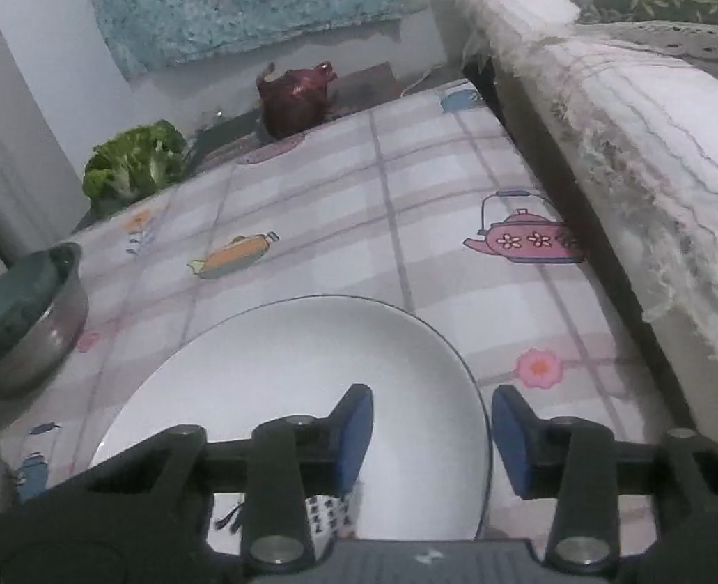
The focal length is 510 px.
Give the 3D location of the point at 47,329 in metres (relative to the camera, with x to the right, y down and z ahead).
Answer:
(-0.232, 0.029, 0.335)

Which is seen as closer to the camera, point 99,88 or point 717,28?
point 717,28

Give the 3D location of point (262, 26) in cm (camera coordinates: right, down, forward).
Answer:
(-41.2, -104.2, 185.2)

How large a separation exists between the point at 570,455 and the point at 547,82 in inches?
11.88

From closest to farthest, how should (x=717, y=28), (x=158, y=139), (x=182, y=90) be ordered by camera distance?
(x=717, y=28) < (x=158, y=139) < (x=182, y=90)

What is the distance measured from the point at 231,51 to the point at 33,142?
863 mm

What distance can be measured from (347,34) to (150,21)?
2.703 feet

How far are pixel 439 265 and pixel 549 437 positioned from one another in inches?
7.78

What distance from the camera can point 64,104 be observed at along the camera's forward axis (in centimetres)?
161.5

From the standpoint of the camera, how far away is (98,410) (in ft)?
0.982

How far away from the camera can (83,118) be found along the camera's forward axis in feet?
5.653

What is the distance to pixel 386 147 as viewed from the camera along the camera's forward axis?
41.7cm

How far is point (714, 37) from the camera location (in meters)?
0.259

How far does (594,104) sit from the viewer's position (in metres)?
0.259

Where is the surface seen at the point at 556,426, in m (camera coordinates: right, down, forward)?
(0.036, 0.025, 0.090)

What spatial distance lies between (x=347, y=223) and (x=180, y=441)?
27.2cm

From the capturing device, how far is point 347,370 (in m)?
0.200

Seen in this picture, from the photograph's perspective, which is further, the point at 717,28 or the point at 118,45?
the point at 118,45

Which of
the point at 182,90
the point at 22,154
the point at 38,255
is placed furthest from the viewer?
the point at 182,90

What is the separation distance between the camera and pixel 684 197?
18.5cm

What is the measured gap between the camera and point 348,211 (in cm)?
36.0

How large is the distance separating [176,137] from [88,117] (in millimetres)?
1346
